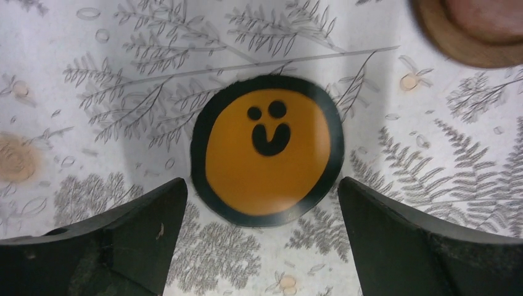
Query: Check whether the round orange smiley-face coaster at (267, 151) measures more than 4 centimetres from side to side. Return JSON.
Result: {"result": true}
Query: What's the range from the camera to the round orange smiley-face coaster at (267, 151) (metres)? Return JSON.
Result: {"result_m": 0.148}
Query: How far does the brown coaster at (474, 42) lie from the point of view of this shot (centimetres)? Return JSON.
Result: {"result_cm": 12.2}
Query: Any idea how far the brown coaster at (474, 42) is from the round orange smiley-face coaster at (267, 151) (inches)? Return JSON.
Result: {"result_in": 4.4}
